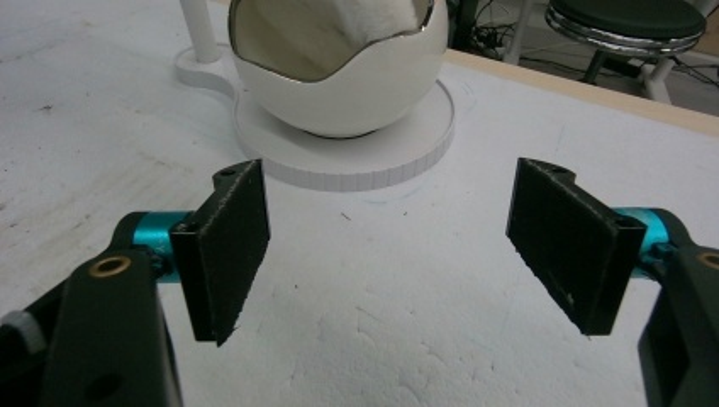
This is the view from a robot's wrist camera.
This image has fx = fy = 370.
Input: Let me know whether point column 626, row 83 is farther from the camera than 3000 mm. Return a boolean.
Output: false
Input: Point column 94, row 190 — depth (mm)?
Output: 231
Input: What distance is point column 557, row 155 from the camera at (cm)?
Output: 26.1
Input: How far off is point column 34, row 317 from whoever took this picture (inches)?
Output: 2.6
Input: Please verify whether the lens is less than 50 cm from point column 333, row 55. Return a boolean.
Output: true
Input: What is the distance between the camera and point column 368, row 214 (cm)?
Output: 22.0
